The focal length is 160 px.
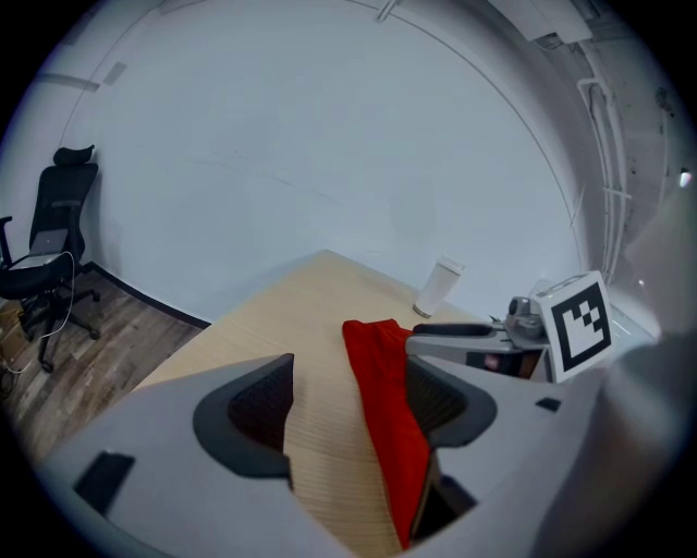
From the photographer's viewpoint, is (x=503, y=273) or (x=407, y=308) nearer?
(x=407, y=308)

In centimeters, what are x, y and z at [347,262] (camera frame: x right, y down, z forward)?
(-1.5, -6.7, 70.0)

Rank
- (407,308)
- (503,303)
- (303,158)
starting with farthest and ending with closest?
(503,303), (303,158), (407,308)

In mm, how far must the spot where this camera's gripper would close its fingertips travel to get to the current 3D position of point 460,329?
139

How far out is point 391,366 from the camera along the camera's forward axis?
225 mm

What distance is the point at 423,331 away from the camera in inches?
7.43

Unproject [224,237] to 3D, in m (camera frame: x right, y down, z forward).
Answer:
(-0.595, -0.191, 0.651)

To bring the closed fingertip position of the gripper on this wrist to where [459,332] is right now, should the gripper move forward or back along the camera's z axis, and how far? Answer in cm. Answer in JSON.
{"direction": "forward", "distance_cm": 6.3}

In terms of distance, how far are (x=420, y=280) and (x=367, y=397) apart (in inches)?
32.79

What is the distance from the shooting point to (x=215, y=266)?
2.295ft

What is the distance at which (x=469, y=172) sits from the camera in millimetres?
674

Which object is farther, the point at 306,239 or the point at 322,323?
the point at 306,239

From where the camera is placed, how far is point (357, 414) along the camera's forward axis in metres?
0.154

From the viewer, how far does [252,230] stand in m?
0.664

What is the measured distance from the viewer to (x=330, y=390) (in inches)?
6.75

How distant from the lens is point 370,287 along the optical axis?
1.761 ft

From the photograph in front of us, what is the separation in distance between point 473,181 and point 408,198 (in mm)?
419

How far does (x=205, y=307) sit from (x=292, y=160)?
36.93 inches

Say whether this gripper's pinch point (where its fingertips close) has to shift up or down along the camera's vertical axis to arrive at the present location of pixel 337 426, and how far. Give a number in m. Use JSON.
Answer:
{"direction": "down", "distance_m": 0.099}

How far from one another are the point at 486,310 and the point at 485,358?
1489 millimetres

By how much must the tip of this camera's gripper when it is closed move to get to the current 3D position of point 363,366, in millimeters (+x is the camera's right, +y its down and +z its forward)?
(8, 71, 103)

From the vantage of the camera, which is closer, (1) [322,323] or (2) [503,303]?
(1) [322,323]

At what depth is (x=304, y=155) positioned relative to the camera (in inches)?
22.40

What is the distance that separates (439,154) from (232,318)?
974 mm

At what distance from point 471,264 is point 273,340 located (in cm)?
114.3

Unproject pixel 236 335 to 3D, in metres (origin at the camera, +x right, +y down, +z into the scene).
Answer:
(-0.150, 0.075, 0.184)

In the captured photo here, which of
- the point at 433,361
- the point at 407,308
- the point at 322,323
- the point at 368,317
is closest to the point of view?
the point at 433,361
